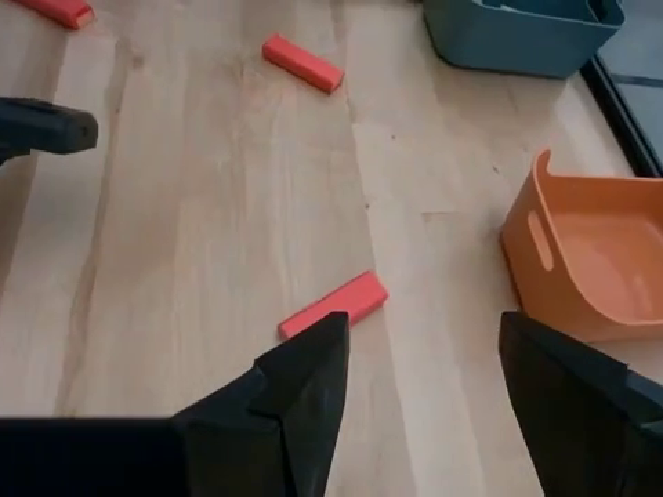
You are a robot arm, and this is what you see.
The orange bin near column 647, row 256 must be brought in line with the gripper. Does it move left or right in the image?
left

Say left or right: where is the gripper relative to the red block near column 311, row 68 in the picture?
right

